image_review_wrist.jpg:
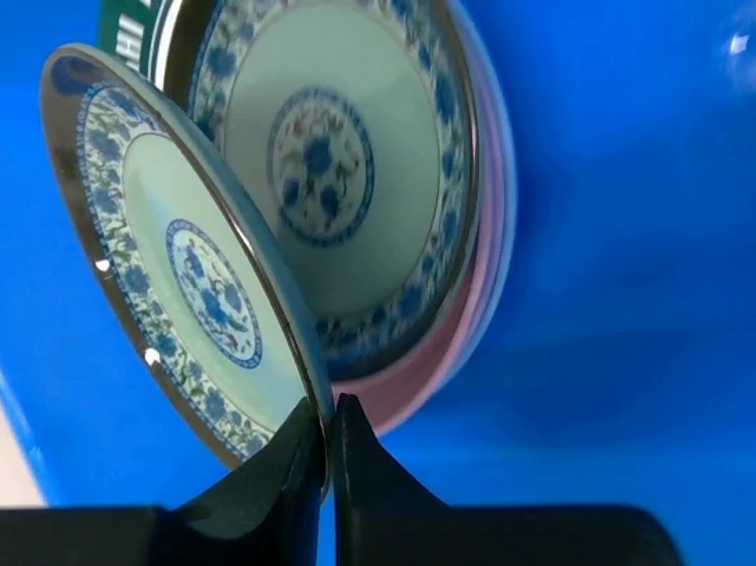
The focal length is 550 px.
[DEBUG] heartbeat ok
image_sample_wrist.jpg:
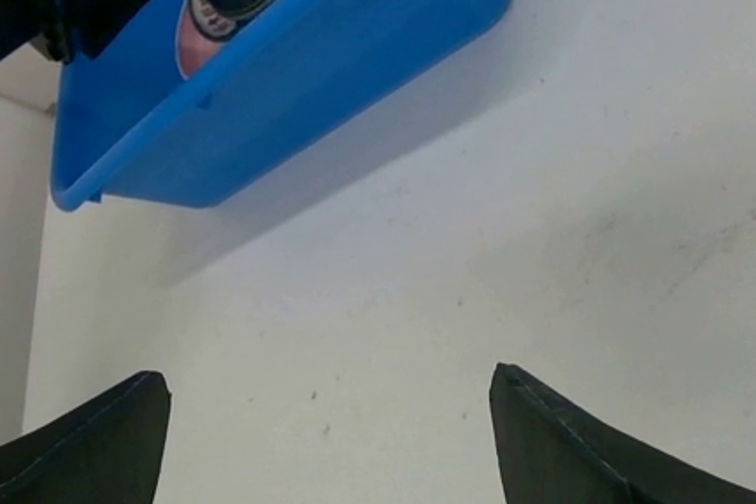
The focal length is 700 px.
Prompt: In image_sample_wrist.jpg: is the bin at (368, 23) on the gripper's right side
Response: yes

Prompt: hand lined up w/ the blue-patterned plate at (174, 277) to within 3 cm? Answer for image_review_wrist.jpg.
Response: no

